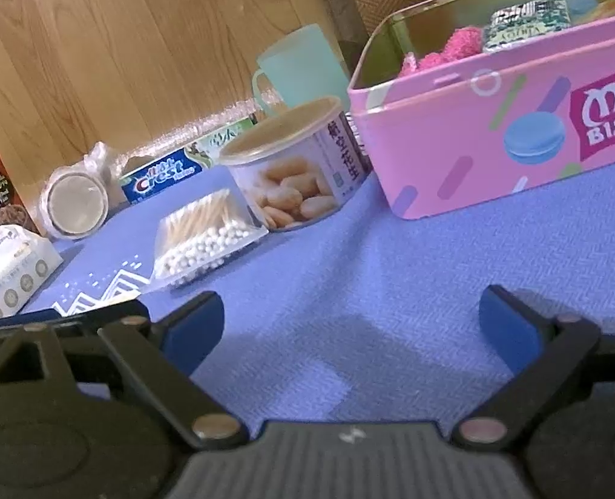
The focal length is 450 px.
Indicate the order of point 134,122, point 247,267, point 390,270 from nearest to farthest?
point 390,270 < point 247,267 < point 134,122

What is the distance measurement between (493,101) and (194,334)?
0.143 m

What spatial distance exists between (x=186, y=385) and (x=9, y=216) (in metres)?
0.623

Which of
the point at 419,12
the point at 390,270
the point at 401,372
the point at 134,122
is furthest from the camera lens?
the point at 134,122

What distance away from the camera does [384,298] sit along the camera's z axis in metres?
0.178

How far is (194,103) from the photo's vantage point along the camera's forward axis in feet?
1.882

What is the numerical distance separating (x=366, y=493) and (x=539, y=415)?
3.2cm

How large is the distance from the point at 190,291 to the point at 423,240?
0.454 ft

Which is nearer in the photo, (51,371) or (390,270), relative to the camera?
(51,371)

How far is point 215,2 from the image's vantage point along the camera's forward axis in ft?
1.629

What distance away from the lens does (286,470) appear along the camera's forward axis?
53 mm

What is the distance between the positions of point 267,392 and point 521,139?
0.147 meters

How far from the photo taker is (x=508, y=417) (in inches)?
2.36

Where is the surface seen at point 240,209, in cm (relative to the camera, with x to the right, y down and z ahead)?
(-4.4, -2.6, 29.3)

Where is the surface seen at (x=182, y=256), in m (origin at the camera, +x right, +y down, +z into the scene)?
(-0.075, 0.005, 0.262)

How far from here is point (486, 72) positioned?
0.160 m

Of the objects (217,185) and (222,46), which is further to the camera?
(222,46)

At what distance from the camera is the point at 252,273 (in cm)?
24.5

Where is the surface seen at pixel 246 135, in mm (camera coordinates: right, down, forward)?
(-42, -75, 291)

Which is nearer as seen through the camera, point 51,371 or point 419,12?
point 51,371

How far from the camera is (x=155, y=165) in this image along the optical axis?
528 millimetres

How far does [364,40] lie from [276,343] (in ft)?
1.344

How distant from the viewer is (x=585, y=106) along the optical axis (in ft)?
0.512
